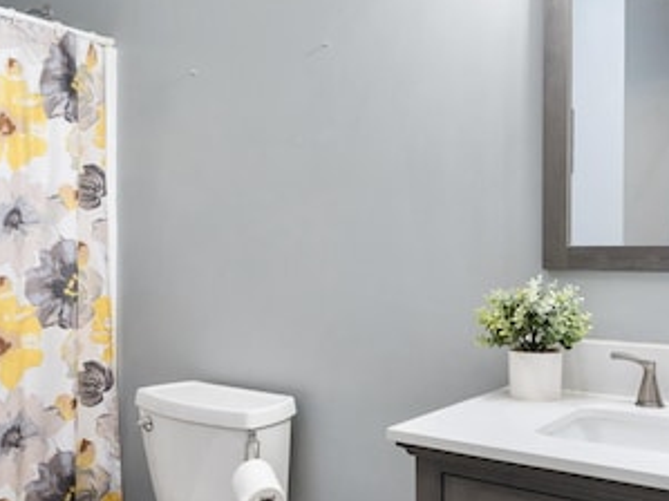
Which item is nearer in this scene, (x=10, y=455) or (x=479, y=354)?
(x=479, y=354)

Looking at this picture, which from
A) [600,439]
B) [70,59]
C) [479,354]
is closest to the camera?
[600,439]

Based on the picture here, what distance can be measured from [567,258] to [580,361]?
0.68ft

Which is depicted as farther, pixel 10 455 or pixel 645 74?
pixel 10 455

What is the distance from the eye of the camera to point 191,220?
7.17ft

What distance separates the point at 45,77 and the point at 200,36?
0.50 metres

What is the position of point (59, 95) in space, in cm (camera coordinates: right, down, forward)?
(-85, -48, 225)

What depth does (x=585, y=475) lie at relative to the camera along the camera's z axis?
1.03 meters

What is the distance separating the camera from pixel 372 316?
5.90ft

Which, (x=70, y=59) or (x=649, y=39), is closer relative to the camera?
(x=649, y=39)

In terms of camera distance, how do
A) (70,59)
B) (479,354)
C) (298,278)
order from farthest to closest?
(70,59) → (298,278) → (479,354)

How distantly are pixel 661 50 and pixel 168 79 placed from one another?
138 cm

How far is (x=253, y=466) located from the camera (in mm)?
1700

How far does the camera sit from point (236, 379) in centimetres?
206

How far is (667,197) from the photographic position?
1.43 metres

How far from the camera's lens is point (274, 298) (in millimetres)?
1987

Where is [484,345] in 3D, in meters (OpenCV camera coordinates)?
(0.30, 0.19, 1.52)

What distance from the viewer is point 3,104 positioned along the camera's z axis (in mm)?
2098

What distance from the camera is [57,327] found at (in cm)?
223

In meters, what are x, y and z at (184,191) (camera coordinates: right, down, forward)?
(-0.45, -0.18, 2.20)

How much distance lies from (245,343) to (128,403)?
595mm

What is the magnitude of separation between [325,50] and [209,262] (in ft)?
2.28

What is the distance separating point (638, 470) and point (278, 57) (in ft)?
4.55
